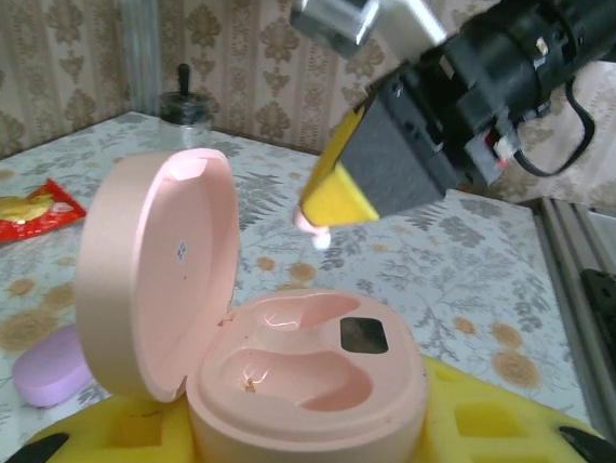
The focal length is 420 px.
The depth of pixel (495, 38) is 205mm.
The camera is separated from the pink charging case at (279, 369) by 71mm.
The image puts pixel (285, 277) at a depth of 423mm.
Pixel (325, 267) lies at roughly 446mm from the camera.
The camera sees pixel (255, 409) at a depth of 57mm.
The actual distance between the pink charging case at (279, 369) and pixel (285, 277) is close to 353mm.
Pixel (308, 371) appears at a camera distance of 71mm.
